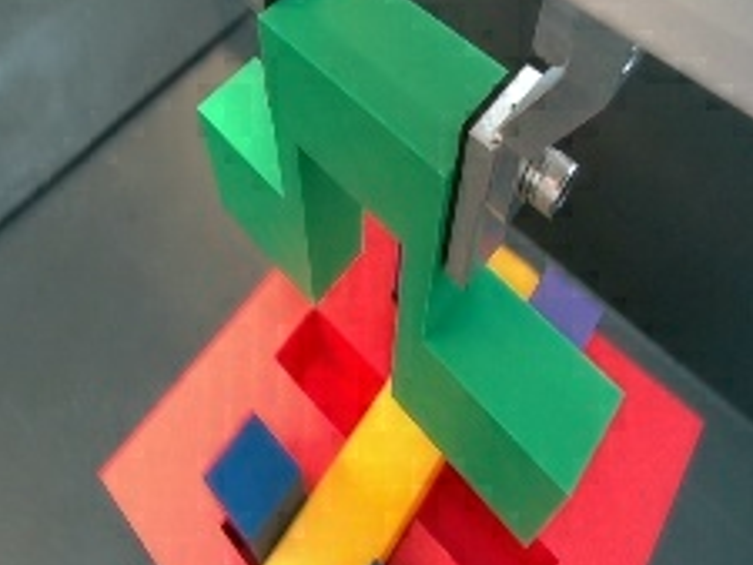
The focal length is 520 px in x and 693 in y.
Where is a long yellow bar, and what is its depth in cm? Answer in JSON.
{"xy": [383, 473], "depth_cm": 24.3}
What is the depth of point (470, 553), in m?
0.294
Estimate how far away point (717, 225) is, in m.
0.293
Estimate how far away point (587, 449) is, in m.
0.144
